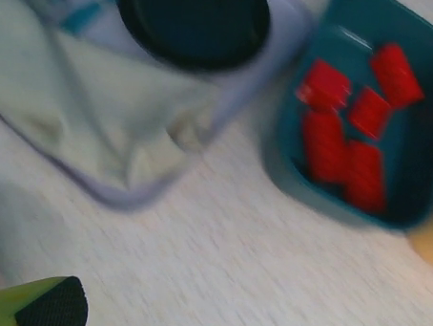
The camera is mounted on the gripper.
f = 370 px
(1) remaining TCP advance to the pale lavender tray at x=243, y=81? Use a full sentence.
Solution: Along the gripper's pointing direction, the pale lavender tray at x=243, y=81 lies ahead of the fingertips by 11.5 in.
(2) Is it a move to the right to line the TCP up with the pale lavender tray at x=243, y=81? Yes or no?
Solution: No.
